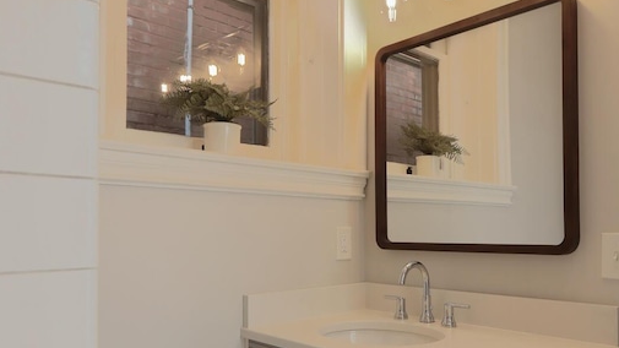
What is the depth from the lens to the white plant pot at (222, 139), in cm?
180.4
